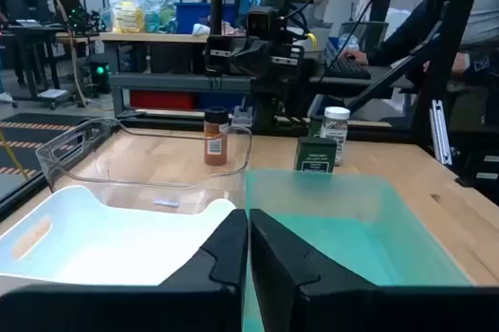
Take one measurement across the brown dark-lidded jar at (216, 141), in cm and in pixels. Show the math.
Real span ~ 10.9 cm
Edge pixels: (216, 107), (216, 165)
Apparent span = 165 - 107 = 58 px
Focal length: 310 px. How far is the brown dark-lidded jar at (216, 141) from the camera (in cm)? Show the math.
Distance from the camera = focal length * real span / apparent span = 310 * 10.9 / 58 = 58.3 cm
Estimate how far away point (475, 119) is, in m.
0.737
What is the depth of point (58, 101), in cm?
422.5
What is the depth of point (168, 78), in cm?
235.4
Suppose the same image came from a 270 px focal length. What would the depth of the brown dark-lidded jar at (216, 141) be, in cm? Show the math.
Distance from the camera = focal length * real span / apparent span = 270 * 10.9 / 58 = 50.7 cm
